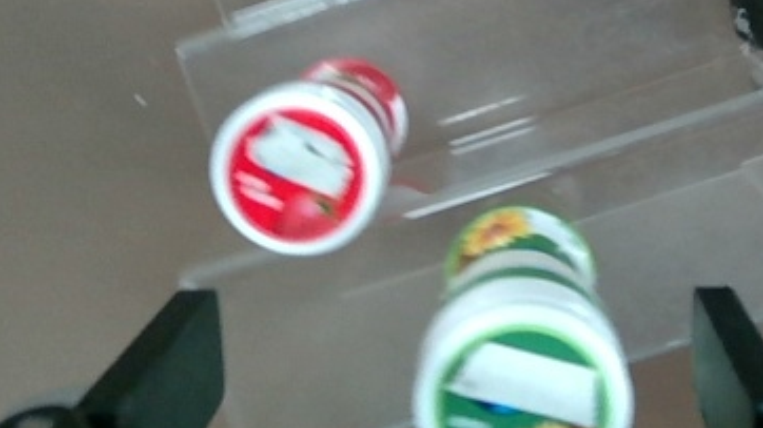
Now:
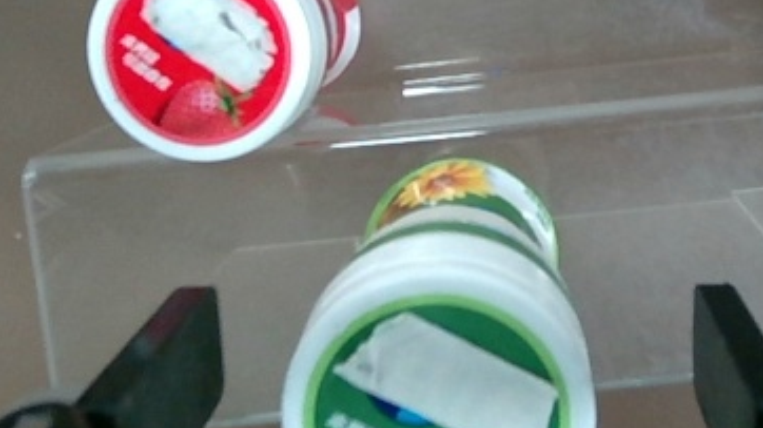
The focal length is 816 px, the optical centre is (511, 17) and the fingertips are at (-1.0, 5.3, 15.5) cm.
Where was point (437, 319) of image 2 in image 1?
[507, 342]
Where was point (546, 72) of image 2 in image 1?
[561, 113]
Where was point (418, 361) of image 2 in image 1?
[500, 373]
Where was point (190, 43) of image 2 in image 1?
[288, 170]
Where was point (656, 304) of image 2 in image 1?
[677, 285]
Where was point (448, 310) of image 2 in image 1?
[513, 335]
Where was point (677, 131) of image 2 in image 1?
[663, 153]
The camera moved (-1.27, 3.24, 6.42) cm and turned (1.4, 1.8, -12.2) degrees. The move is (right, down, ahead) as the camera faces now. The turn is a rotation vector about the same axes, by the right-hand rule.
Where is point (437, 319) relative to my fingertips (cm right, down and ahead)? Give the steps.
Same point in image 1: (507, 342)
Lens distortion: small
With the camera's turn undone = (507, 342) rotated by (-1.4, -1.8, 12.2) degrees = (410, 355)
Shift in y = 355 - 319 = 36 px
Pixels from centre = 355 - 17 = 338 px
Depth = (focal length * move down - pixels from centre * move ahead) / shift = (816 * 3.24 - 338 * 6.42) / 36 = (2643.84 - 2169.96) / 36 = 473.88 / 36 = 13.2 cm
Right of the camera = (x - centre x) * depth / focal length = (437 - 511) * 13.2 / 816 = -1.2 cm
Down from the camera = (y - centre y) * depth / focal length = (319 - 17) * 13.2 / 816 = 4.9 cm
From the fingertips = (right, down, depth) - fingertips = (-1.2, 4.9, 13.2) - (-1.0, 5.3, 15.5) = (-0.2, -0.4, -2.3) cm
Between the fingers? yes
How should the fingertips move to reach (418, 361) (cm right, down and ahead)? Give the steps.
Same point in image 1: (500, 373)
Lens distortion: small, but the shift is too small to rely on once the turn is undone
Depth by eye: about 13.5 cm
Right of the camera = (x - centre x) * depth / focal length = (418 - 511) * 13.5 / 816 = -1.5 cm
Down from the camera = (y - centre y) * depth / focal length = (361 - 17) * 13.5 / 816 = 5.7 cm
From the fingertips = (right, down, depth) - fingertips = (-1.5, 5.7, 13.5) - (-1.0, 5.3, 15.5) = (-0.5, 0.4, -2.0) cm
Between the fingers? yes
